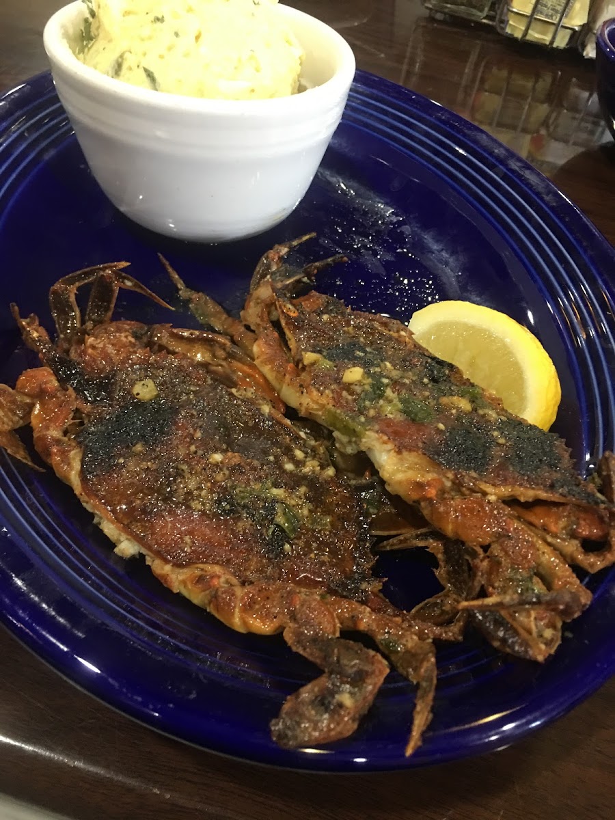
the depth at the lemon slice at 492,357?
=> ~298 millimetres
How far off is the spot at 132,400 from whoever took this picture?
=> ~261 millimetres
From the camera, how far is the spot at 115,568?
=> ~239 millimetres
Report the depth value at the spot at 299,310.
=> ~291 millimetres
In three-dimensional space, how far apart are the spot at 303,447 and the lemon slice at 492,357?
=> ~77 millimetres
